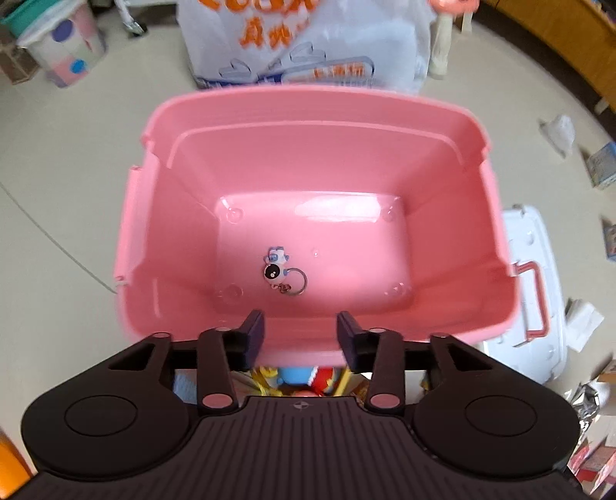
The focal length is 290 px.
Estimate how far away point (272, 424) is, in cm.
5.3
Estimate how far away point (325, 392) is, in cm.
24.3
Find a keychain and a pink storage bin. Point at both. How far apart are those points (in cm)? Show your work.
Keychain: at (277, 269), depth ≈ 30.6 cm
Pink storage bin: at (377, 191), depth ≈ 32.4 cm
Difference in the image plane ≈ 14.6 cm
Depth difference = 32.4 - 30.6 = 1.8 cm
Total distance = √(difference in the image plane² + depth difference²) = √(14.6² + 1.8²) = 14.7 cm
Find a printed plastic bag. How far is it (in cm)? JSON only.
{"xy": [238, 42], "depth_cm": 28.9}
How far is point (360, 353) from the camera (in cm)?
9.8
